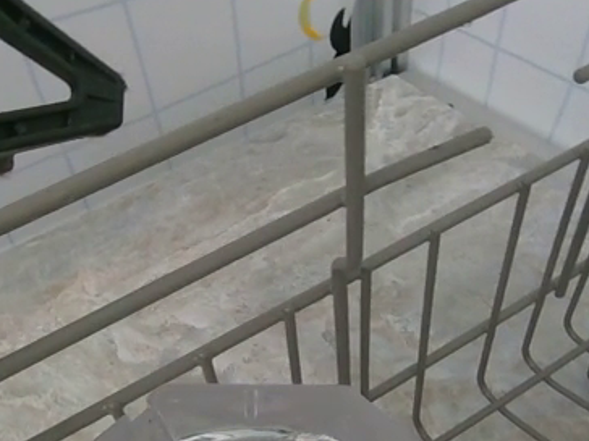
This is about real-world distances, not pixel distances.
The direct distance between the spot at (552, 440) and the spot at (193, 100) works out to 39.3 centimeters.
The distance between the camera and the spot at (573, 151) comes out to 23.5 centimeters.
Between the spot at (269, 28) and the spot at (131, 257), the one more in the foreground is the spot at (131, 257).
